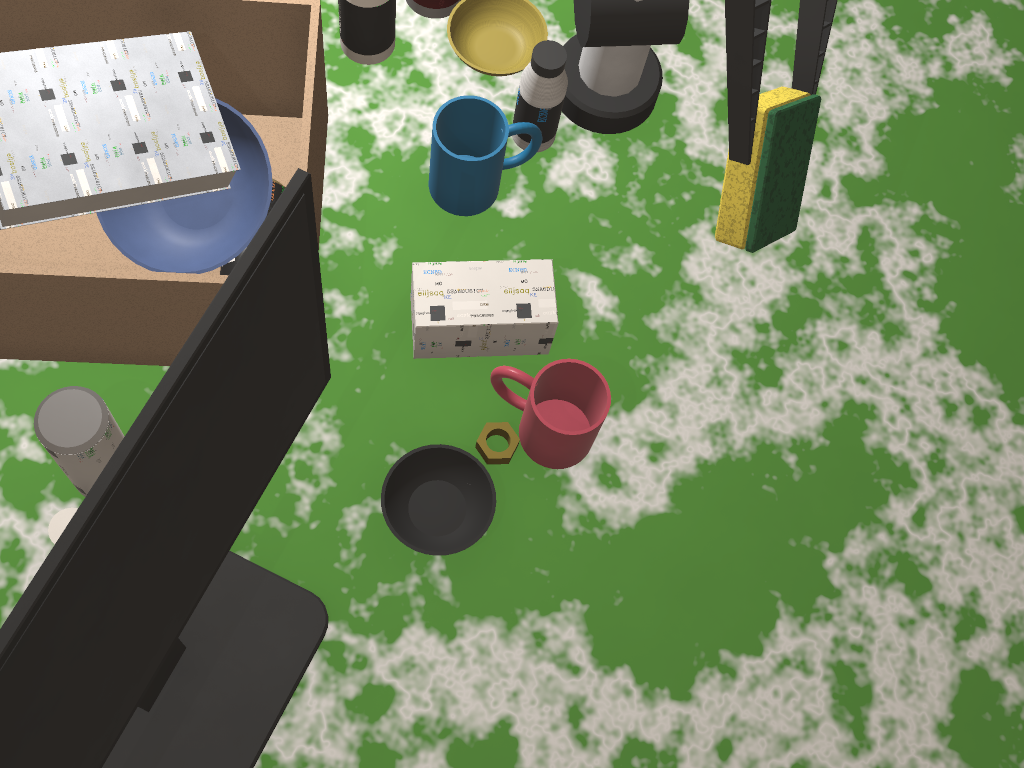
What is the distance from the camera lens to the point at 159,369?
42.61 inches

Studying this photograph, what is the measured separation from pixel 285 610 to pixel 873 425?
536mm

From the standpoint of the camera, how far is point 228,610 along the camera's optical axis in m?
1.005

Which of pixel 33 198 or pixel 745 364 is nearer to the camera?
pixel 33 198

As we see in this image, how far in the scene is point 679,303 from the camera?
3.783ft

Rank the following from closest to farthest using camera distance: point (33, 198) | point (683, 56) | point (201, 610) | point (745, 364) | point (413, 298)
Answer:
point (33, 198)
point (201, 610)
point (413, 298)
point (745, 364)
point (683, 56)

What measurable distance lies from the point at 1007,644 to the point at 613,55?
0.610m

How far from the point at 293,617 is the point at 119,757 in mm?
164

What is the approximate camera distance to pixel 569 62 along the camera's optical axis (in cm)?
119.5

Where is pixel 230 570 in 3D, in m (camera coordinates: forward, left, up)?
(1.016, 0.226, -0.150)

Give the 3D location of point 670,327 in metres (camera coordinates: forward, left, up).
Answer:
(1.143, -0.143, 0.051)

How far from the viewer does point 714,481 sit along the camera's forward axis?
1.094m

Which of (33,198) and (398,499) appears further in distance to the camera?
(398,499)

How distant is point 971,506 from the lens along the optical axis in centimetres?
110.8

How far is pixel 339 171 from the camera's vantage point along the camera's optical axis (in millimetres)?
1169

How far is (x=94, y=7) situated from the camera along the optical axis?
1034mm

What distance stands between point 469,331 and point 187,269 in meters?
0.239
